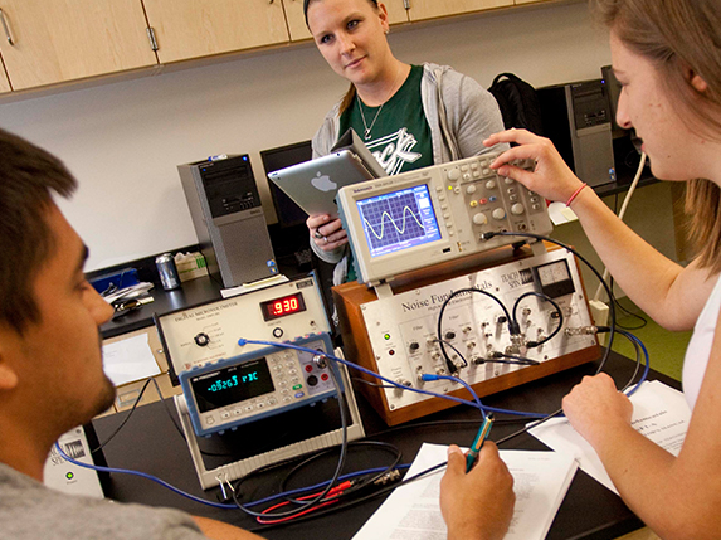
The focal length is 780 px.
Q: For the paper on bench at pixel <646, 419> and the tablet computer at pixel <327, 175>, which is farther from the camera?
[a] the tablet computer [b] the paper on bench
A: [a]
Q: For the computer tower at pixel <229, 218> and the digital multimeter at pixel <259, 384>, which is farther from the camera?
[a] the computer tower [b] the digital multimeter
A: [a]
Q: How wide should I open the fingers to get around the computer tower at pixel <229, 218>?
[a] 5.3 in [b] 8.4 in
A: [b]
